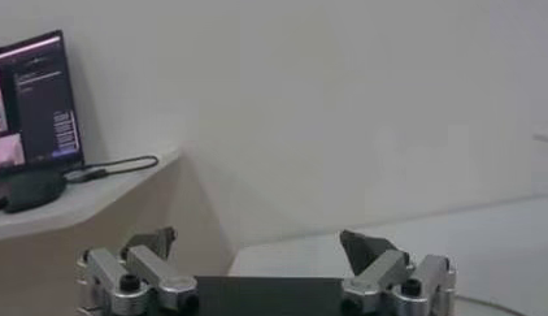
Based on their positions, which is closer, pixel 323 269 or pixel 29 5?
pixel 323 269

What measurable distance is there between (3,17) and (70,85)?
0.21 metres

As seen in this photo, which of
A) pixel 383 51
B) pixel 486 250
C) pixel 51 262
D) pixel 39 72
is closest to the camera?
pixel 486 250

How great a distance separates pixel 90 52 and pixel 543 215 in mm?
785

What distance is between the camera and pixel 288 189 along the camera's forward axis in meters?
0.76

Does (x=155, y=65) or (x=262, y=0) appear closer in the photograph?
(x=262, y=0)

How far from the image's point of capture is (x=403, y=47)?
2.239 feet

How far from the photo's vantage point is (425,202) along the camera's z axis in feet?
2.39

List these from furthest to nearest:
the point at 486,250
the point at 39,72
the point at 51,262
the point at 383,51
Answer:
the point at 51,262, the point at 39,72, the point at 383,51, the point at 486,250

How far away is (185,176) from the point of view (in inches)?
30.82

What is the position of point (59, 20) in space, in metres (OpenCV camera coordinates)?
(-0.400, -0.255, 0.751)

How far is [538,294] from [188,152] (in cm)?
54.5

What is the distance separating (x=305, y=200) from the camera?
760 mm

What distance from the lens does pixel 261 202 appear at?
0.77m

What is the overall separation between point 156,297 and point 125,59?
0.67 meters

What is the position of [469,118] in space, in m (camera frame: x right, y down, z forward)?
(0.307, -0.062, 0.694)

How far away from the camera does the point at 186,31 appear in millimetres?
724

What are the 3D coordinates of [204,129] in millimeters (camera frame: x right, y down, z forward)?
(-125, -51, 758)

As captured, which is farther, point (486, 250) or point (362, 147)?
point (362, 147)

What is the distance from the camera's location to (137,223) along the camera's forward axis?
2.681 feet

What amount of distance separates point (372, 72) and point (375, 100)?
4.7 centimetres

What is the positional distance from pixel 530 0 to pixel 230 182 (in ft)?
1.81

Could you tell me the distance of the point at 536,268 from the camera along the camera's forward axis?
1.737 ft
